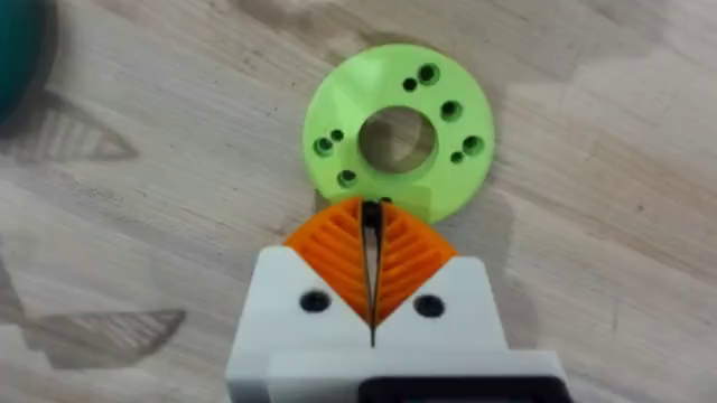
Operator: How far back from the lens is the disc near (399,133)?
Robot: 21.0 cm
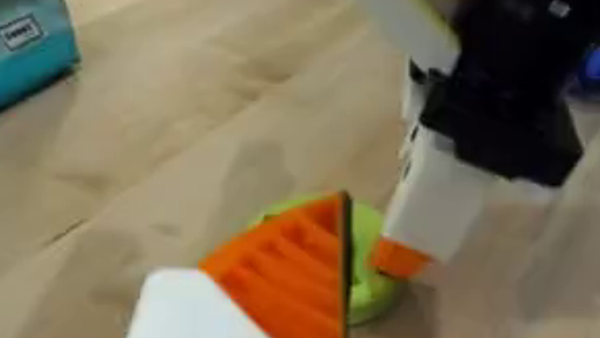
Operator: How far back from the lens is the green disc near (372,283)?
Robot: 37.2 cm
